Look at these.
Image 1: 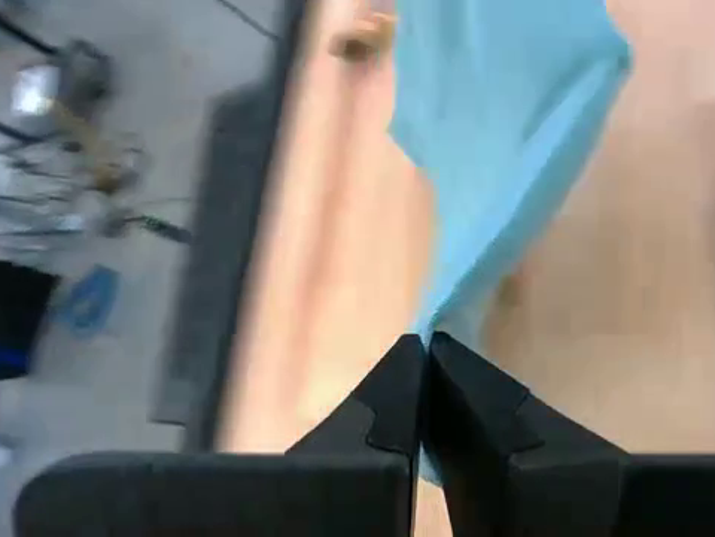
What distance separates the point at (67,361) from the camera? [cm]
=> Close to 212.6 cm.
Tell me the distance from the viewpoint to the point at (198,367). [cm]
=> I'd say 40.8 cm.
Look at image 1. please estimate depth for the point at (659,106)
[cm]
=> Depth: 28.3 cm.
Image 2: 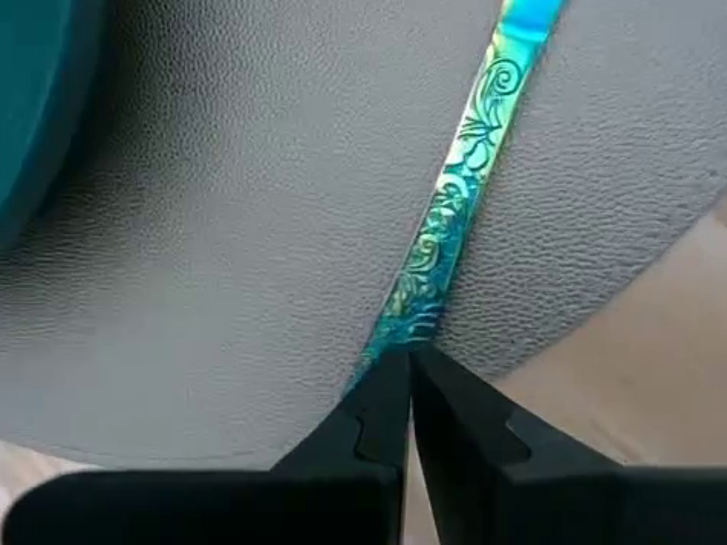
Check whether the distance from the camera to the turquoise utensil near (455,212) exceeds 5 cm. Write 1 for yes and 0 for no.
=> 1
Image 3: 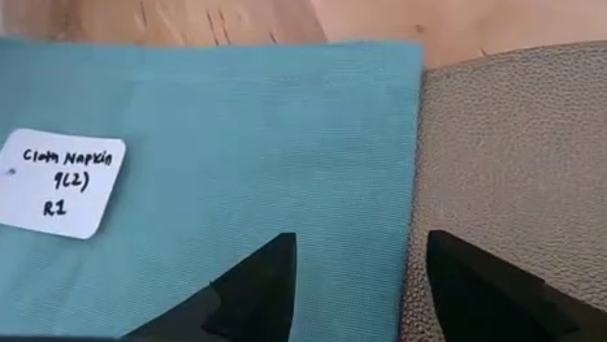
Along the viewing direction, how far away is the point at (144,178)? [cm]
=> 14.7 cm.
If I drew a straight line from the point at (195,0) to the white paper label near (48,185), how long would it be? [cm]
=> About 9.1 cm, straight-line.
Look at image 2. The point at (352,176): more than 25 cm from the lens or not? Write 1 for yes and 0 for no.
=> 0
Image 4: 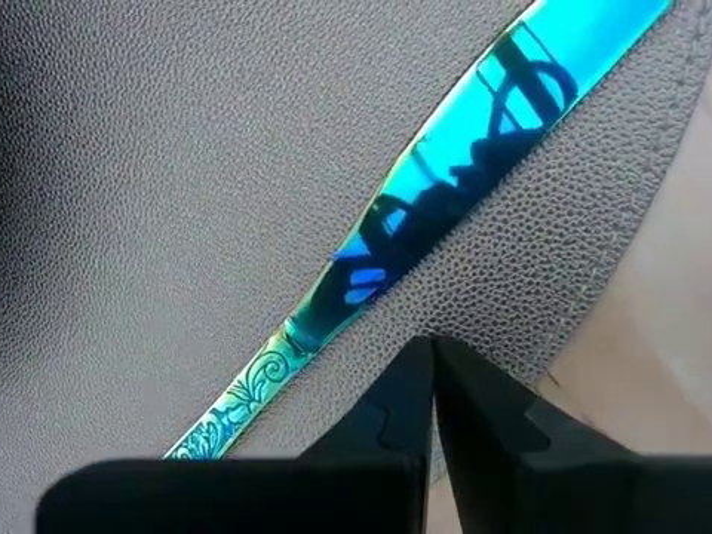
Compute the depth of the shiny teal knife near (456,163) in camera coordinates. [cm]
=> The camera is 10.0 cm from the shiny teal knife near (456,163).
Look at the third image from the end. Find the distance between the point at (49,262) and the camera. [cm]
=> The depth is 14.8 cm.
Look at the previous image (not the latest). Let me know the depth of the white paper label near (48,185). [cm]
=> It's 15.3 cm away.
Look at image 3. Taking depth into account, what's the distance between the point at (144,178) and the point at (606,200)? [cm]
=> Best guess: 14.1 cm.
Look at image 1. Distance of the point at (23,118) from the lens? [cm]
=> It's about 268.8 cm away.
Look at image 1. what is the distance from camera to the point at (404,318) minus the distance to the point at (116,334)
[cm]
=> I'd say -164.7 cm.
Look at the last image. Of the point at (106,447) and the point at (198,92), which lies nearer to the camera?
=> It's the point at (198,92).
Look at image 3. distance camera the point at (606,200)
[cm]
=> Roughly 10.7 cm.
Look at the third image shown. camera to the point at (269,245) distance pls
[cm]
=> Roughly 9.4 cm.
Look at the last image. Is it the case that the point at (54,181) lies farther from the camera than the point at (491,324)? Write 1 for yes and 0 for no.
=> 1
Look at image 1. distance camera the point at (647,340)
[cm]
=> The depth is 25.2 cm.
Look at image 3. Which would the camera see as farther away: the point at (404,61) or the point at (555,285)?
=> The point at (404,61) is deeper.
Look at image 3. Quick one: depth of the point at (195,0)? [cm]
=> Close to 17.5 cm.
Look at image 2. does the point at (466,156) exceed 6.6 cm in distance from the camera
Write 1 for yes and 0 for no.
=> 1
